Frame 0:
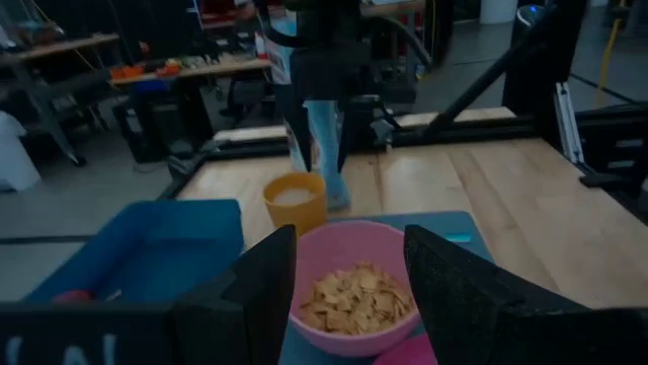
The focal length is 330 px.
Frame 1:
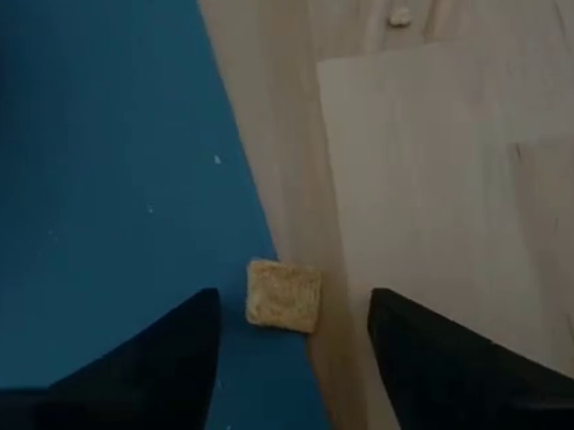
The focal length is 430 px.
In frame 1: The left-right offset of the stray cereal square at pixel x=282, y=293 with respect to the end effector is 0.5 cm to the left.
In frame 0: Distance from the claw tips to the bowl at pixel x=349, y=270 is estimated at 28.0 cm.
